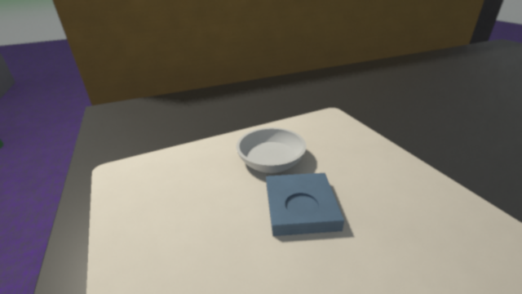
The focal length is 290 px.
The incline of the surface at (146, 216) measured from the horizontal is 0 deg.
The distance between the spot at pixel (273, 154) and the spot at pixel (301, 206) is 4.3 in.
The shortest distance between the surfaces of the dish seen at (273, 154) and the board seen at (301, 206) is 0.5 in.
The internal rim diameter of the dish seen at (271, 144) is 3.3 in.
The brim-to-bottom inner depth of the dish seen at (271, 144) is 0.7 in.
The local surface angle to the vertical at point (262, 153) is 90 deg.
